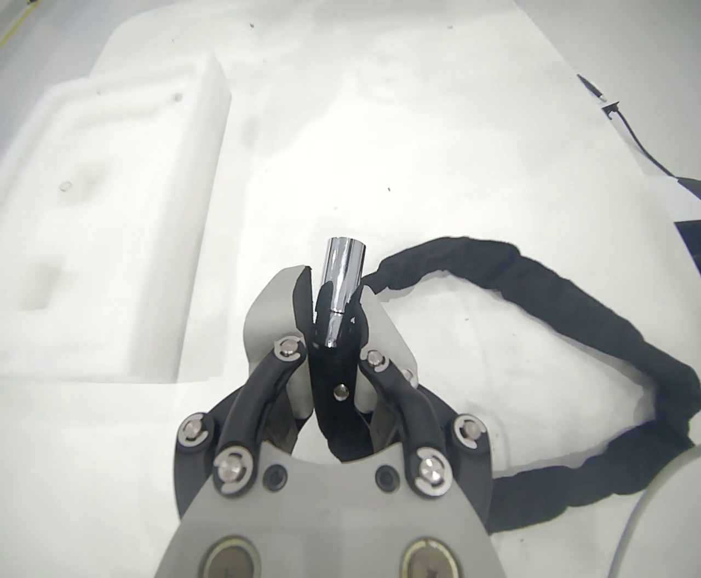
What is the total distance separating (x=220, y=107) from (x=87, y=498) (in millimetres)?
344

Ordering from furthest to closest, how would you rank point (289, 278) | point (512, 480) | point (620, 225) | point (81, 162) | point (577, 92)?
point (577, 92) > point (81, 162) > point (620, 225) > point (512, 480) > point (289, 278)

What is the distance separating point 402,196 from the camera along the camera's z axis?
0.220 meters

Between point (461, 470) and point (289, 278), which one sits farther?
point (289, 278)

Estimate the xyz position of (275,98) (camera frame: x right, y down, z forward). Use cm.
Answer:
(-6.5, -21.1, 27.6)

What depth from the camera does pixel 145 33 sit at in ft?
1.174

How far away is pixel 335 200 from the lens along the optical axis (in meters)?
0.224

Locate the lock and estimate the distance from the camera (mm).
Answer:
(331,354), 109 mm

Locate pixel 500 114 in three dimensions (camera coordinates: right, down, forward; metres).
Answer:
(0.160, -0.174, 0.244)

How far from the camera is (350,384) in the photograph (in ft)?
0.352

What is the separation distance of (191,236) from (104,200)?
0.260 feet

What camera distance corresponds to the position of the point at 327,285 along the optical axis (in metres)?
0.121

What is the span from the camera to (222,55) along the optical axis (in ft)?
1.031

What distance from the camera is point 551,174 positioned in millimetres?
216

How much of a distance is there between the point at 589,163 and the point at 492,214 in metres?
0.113

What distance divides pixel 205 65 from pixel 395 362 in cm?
31.6

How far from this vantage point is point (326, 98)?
10.60 inches

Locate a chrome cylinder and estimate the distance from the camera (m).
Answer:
(344, 261), 0.123 m

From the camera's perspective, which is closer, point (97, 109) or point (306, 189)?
point (306, 189)
